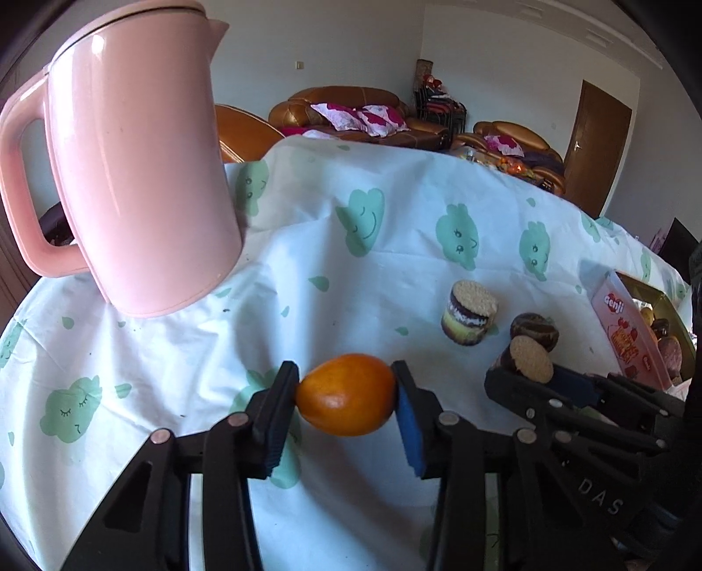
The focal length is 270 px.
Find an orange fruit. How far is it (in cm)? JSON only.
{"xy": [347, 397], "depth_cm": 9.1}
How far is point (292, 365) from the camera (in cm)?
10.9
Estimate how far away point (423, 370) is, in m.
0.15
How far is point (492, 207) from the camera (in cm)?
22.8
